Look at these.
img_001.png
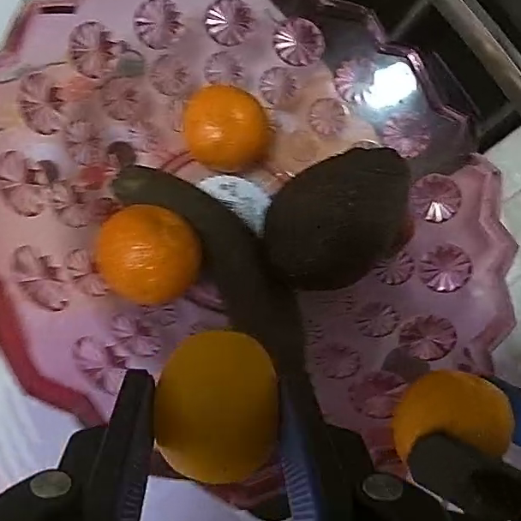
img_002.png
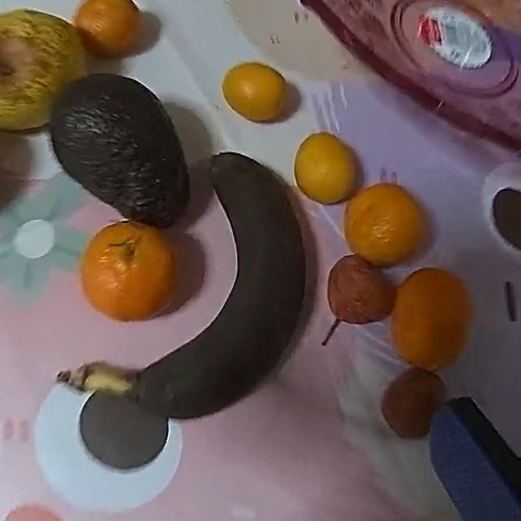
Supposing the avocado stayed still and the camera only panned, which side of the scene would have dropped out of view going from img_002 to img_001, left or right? right
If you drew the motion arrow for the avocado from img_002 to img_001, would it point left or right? right
